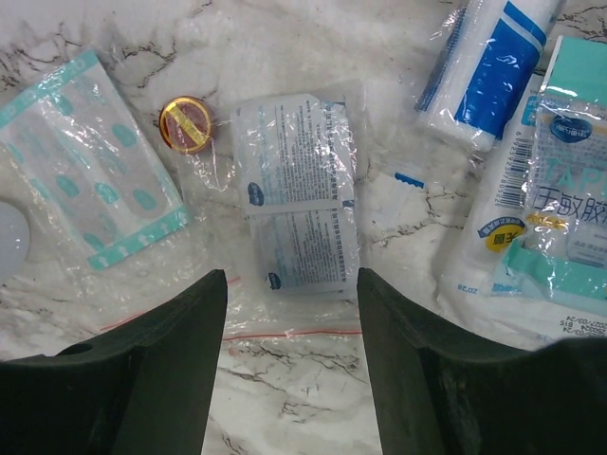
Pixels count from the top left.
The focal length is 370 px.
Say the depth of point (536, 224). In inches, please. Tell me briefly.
Its depth is about 5.6 inches.

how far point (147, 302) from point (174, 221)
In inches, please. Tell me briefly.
Around 2.1 inches, point to point.

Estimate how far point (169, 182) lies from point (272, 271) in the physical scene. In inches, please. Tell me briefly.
Straight line: 2.6 inches.

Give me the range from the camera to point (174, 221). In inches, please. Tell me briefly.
Roughly 7.2 inches.

